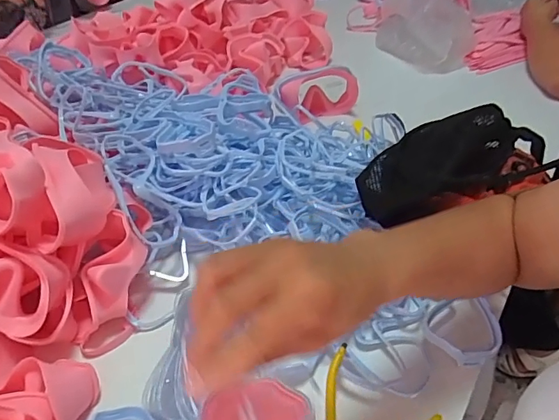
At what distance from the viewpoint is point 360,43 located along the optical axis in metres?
1.094

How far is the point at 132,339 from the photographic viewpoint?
49.4cm

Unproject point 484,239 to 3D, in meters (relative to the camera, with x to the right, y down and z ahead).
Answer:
(0.165, 0.023, 0.369)

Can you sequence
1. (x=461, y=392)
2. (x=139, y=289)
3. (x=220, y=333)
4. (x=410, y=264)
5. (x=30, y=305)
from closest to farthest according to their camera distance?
1. (x=220, y=333)
2. (x=410, y=264)
3. (x=461, y=392)
4. (x=30, y=305)
5. (x=139, y=289)

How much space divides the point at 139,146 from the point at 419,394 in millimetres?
434

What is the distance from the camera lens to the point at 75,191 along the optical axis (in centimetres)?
46.6

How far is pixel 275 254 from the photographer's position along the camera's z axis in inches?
10.05

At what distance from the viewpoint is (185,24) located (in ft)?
2.950

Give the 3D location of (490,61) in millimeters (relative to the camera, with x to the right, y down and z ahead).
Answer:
(444, -311, 963)

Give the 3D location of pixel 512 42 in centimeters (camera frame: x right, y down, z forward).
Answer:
(51.9, -37.2, 101.9)

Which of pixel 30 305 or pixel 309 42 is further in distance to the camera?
pixel 309 42

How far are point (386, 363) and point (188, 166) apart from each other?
318 mm

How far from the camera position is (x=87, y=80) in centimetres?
73.6

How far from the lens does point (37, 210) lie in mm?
476

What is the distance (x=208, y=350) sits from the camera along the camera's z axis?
0.782 ft

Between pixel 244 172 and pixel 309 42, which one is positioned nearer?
pixel 244 172

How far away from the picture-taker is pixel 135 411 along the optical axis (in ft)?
1.400

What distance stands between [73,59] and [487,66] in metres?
0.804

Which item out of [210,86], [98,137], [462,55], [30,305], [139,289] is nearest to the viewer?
[30,305]

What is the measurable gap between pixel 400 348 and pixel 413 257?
0.202 metres

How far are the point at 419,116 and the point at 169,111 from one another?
1.851ft

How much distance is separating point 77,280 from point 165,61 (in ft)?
1.581

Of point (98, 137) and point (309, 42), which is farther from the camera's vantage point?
point (309, 42)
